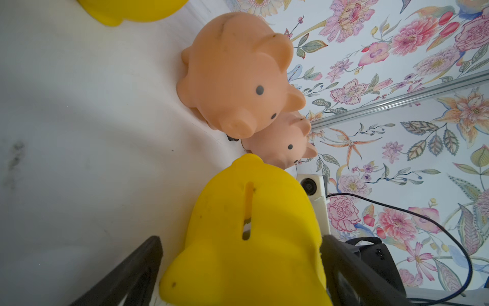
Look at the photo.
To get my fingers lined up with the yellow piggy bank at column 111, row 12, which way and how far do I move sideways? Don't use digits.
left eight centimetres
distance from fingertips to the pink piggy bank at column 235, row 85? Don't use digits.
eleven centimetres
What distance is the yellow piggy bank at column 111, row 12 from the camera at? Don't use digits.
ten centimetres
Does the hand have to go higher or lower in its camera image to point at the yellow piggy bank at column 111, row 12?
up
